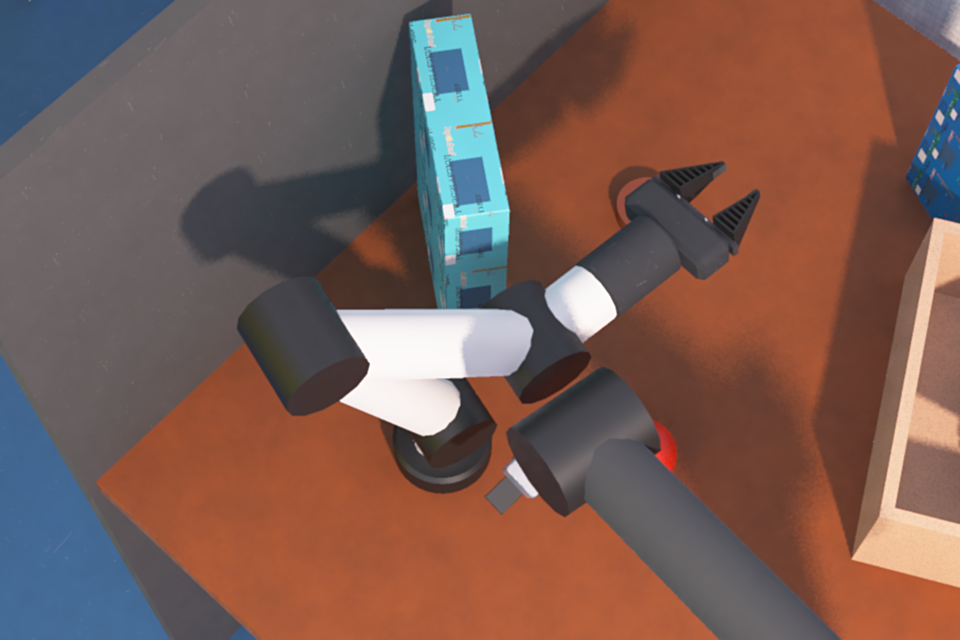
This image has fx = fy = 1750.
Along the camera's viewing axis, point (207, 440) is 5.4 feet out.
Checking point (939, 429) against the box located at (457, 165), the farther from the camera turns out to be point (939, 429).
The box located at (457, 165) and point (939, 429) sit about 1.8 feet from each other.
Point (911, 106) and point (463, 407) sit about 2.0 feet from each other.
